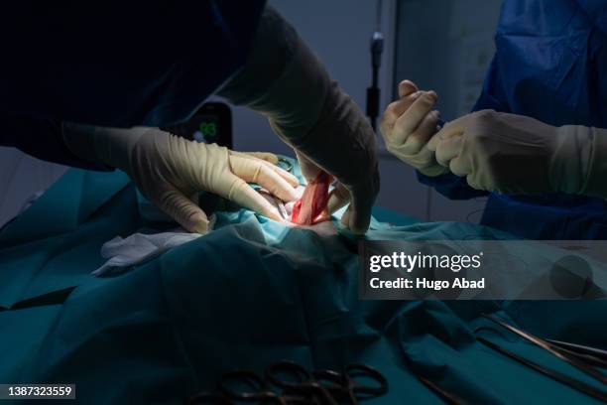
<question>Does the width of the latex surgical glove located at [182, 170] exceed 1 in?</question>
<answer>Yes.</answer>
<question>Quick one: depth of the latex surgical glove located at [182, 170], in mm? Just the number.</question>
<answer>615</answer>
